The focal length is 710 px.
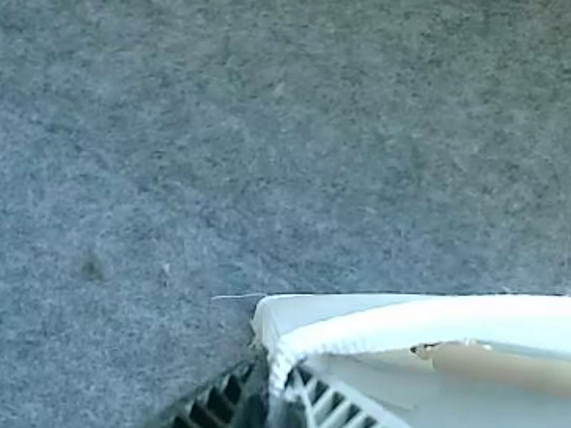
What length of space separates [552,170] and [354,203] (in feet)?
0.33

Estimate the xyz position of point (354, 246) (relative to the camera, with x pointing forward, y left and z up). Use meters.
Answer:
(0.329, -0.032, -0.015)

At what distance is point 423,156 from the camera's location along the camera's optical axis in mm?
351

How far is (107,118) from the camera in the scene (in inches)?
13.72

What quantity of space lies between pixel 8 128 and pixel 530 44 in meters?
0.27

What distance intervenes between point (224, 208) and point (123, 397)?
97 mm

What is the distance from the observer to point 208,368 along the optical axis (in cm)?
30.0

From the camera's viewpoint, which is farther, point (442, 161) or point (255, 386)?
point (442, 161)

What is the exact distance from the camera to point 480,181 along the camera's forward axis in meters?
0.35

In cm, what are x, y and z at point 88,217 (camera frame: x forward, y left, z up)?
(32.6, 9.0, -0.2)

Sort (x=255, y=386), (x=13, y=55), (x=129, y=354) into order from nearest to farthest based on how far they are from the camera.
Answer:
1. (x=255, y=386)
2. (x=129, y=354)
3. (x=13, y=55)

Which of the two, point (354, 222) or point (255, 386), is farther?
point (354, 222)

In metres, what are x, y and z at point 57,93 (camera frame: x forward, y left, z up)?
(0.353, 0.110, 0.057)

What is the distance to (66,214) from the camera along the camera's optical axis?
12.85 inches

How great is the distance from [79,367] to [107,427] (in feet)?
0.09

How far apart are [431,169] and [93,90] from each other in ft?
0.55

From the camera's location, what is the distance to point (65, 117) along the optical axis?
1.140 feet

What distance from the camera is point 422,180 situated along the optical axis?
345mm

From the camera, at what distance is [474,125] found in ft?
1.18

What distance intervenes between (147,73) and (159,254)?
9.6 centimetres

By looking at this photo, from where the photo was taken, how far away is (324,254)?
326mm

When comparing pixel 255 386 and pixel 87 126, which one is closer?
pixel 255 386

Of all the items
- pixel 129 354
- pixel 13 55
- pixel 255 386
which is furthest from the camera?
pixel 13 55
